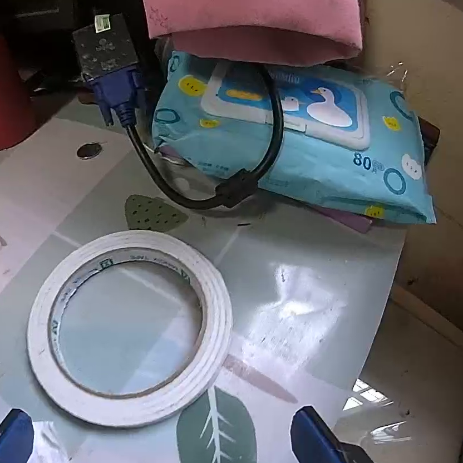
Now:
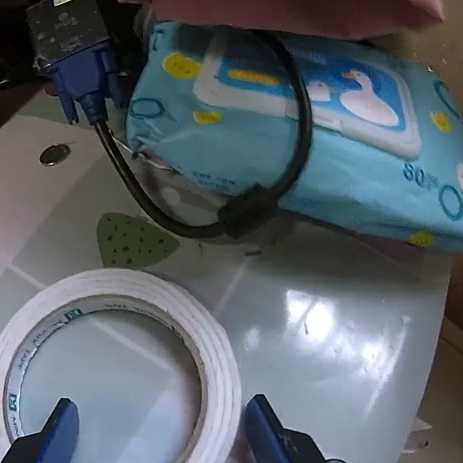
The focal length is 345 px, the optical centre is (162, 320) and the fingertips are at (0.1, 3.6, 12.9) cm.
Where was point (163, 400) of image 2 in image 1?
[173, 325]
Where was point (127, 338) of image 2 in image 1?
[147, 281]
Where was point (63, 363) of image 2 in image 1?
[96, 299]
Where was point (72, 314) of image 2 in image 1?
[105, 263]
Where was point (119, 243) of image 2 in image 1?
[142, 216]
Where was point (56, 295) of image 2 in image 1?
[93, 249]
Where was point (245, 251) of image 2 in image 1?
[237, 223]
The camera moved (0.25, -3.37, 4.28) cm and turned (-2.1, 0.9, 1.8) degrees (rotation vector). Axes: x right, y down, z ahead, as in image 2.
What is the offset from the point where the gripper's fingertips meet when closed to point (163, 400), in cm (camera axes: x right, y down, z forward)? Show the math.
Match in image 1: (173, 325)
Lens distortion: small
With the camera's turn undone = (173, 325) rotated by (2.1, -0.9, -1.8) degrees = (168, 312)
Disparity in y = 312 - 400 = -88 px
Pixels from centre = 312 - 320 = -8 px
Depth = (focal length * move down - pixels from centre * move ahead) / disparity = (345 * (-3.37) - (-8) * 4.28) / (-88) = (-1162.65 - (-34.24)) / (-88) = -1128.41 / (-88) = 12.8 cm
Right of the camera = (x - centre x) * depth / focal length = (163 - 162) * 12.8 / 345 = 0.0 cm
Down from the camera = (y - centre y) * depth / focal length = (400 - 320) * 12.8 / 345 = 3.0 cm
From the fingertips = (right, down, depth) - fingertips = (0.0, 3.0, 12.8) - (0.1, 3.6, 12.9) = (-0.1, -0.6, -0.1) cm
Between the fingers? yes
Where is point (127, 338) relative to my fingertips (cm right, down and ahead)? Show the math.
Match in image 1: (147, 281)
Lens distortion: small
With the camera's turn undone = (147, 281) rotated by (2.1, -0.9, -1.8) degrees = (140, 269)
Disparity in y = 269 - 338 = -69 px
Pixels from centre = 269 - 320 = -51 px
Depth = (focal length * move down - pixels from centre * move ahead) / disparity = (345 * (-3.37) - (-51) * 4.28) / (-69) = (-1162.65 - (-218.28)) / (-69) = -944.37 / (-69) = 13.7 cm
Right of the camera = (x - centre x) * depth / focal length = (127 - 162) * 13.7 / 345 = -1.4 cm
Down from the camera = (y - centre y) * depth / focal length = (338 - 320) * 13.7 / 345 = 0.7 cm
From the fingertips = (right, down, depth) - fingertips = (-1.4, 0.7, 13.7) - (0.1, 3.6, 12.9) = (-1.5, -2.9, 0.8) cm
Between the fingers? no
